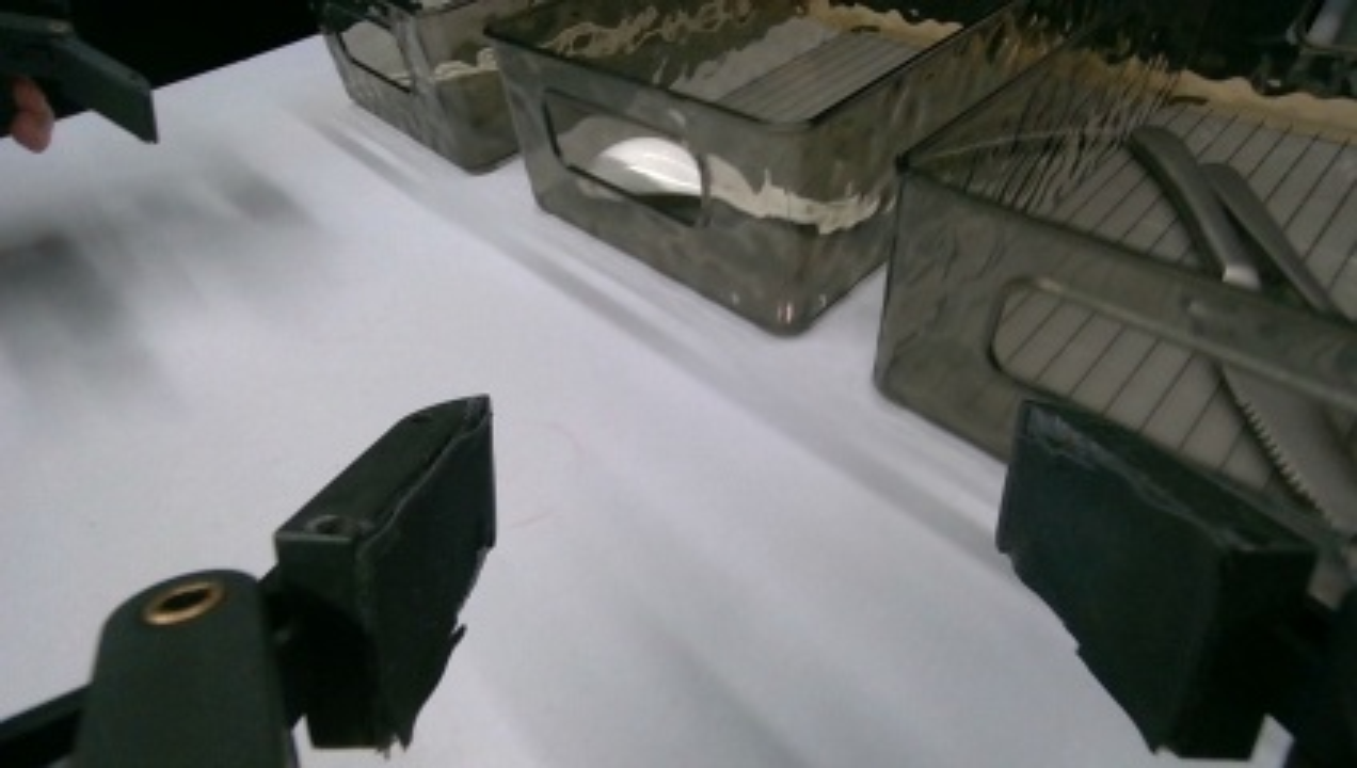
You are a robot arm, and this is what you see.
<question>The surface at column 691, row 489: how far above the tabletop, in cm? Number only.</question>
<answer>0.0</answer>
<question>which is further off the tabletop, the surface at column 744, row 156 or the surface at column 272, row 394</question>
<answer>surface at column 744, row 156</answer>
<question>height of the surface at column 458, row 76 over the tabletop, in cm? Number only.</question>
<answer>4.6</answer>
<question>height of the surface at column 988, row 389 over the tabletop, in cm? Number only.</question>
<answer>2.3</answer>
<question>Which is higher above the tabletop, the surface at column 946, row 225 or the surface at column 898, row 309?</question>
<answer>surface at column 946, row 225</answer>
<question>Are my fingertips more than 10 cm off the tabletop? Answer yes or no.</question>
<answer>no</answer>
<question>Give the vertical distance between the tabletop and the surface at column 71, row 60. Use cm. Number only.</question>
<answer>8.2</answer>
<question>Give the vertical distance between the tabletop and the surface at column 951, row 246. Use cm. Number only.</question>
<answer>6.1</answer>
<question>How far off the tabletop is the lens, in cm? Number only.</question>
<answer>16.5</answer>
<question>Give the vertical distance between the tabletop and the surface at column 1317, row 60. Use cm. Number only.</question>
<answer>1.9</answer>
